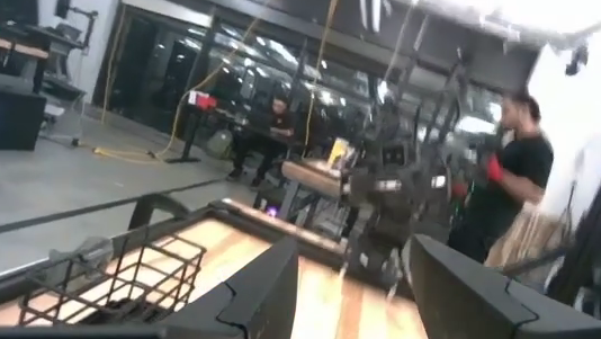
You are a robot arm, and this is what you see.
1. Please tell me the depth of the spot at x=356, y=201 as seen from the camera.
60cm.
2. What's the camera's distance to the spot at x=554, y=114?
377cm.
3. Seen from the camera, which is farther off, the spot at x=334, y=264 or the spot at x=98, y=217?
The spot at x=98, y=217.
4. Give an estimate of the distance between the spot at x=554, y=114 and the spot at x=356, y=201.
418cm.
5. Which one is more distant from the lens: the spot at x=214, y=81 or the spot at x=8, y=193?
The spot at x=214, y=81.
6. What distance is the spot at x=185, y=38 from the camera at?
484cm.
